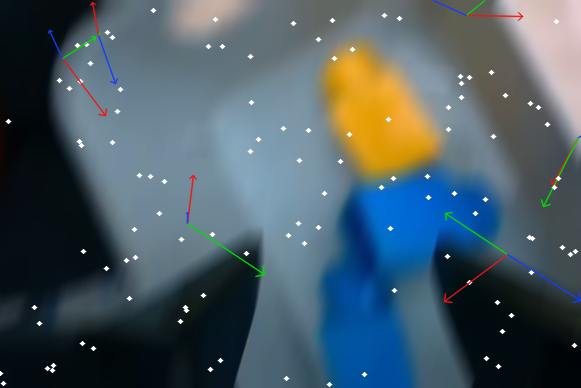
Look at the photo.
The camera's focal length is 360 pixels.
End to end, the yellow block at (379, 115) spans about 2 in.
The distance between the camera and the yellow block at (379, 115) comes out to 5 in.
